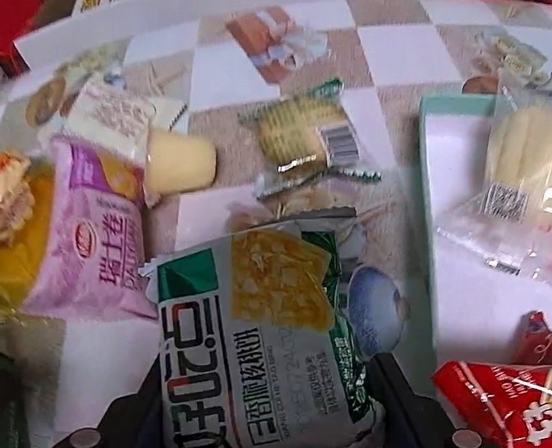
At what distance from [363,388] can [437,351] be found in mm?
82

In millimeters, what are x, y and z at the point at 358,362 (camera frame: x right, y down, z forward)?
(20, 33, 94)

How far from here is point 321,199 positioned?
0.21 m

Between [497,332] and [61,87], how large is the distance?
35.3 centimetres

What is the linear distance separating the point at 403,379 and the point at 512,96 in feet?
0.56

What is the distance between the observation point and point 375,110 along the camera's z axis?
24.2cm

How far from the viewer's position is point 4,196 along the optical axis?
0.23 meters

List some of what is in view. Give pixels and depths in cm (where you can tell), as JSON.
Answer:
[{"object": "grey-and-green snack bag", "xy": [257, 336], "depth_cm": 9.7}, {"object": "pale cake cup", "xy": [177, 162], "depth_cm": 20.6}, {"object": "white board", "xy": [210, 2], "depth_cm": 33.1}, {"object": "clear-wrapped pale bun", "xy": [531, 162]}]

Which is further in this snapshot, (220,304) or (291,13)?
(291,13)

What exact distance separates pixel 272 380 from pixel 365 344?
89 mm

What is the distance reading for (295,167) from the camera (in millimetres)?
204

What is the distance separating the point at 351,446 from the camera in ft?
0.28

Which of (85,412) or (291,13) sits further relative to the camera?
(291,13)

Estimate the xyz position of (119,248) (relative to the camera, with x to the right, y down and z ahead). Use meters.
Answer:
(-0.070, 0.011, 0.176)

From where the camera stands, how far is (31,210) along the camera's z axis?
18.2 centimetres

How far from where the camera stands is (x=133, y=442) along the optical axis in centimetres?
7.4

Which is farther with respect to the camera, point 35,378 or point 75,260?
point 35,378

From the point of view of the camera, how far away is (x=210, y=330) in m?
0.10
